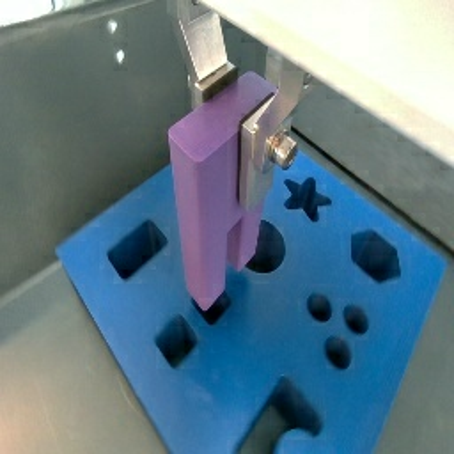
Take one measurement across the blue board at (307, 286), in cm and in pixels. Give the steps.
Physical size ≈ 24.1 cm
Opposite edges: (133, 386), (404, 231)
Apparent size = √((404 - 133)² + (386 - 231)²) = 312 px
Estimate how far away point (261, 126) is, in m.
0.114
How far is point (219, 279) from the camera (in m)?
0.176
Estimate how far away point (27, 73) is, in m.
0.213
